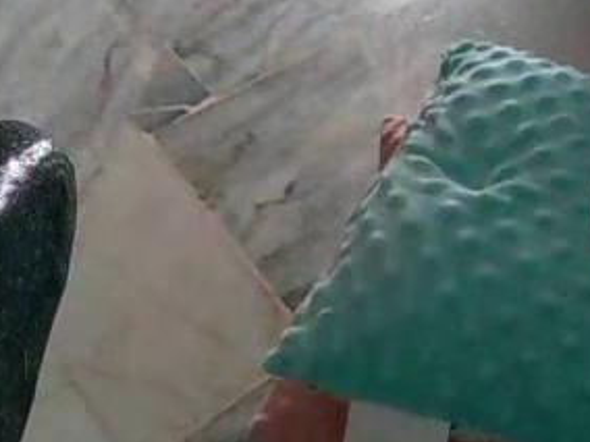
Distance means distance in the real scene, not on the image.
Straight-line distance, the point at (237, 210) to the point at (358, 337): 56 cm.
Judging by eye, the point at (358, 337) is 41 cm from the camera.
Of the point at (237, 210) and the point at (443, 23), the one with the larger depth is the point at (443, 23).
